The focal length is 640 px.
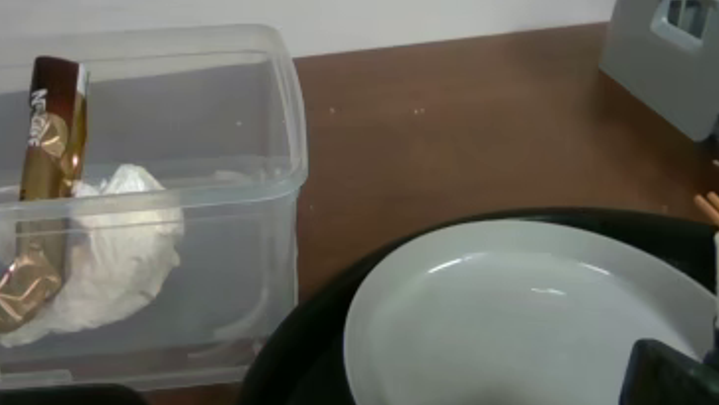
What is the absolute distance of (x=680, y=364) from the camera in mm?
88

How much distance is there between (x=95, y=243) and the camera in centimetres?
25.6

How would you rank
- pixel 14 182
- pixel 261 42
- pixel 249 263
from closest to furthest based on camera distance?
1. pixel 249 263
2. pixel 261 42
3. pixel 14 182

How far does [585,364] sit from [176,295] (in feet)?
0.631

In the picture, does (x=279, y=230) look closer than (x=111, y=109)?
Yes

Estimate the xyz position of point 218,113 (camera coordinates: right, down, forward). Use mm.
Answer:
(-95, -59, 421)

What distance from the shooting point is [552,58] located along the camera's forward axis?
25.12 inches

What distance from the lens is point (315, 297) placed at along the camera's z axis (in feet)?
1.051

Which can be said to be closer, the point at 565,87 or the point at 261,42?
the point at 261,42

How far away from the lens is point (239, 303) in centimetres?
29.7

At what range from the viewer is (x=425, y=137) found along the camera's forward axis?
0.506 metres

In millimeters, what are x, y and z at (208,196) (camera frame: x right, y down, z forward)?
(-60, -2, 252)

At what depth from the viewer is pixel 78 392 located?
0.244 m

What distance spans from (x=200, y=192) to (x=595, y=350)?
0.203 metres

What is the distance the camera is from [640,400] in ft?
0.317

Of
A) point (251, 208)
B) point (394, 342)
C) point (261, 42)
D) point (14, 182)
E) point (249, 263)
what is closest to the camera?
point (251, 208)

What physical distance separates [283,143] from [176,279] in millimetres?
79

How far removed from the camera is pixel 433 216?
1.378 ft

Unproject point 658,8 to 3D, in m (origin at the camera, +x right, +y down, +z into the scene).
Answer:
(0.243, -0.158, 0.528)

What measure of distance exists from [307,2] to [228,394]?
416 millimetres

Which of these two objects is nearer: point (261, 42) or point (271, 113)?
point (271, 113)

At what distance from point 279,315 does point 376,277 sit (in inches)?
2.09

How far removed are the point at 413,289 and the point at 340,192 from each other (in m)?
0.119
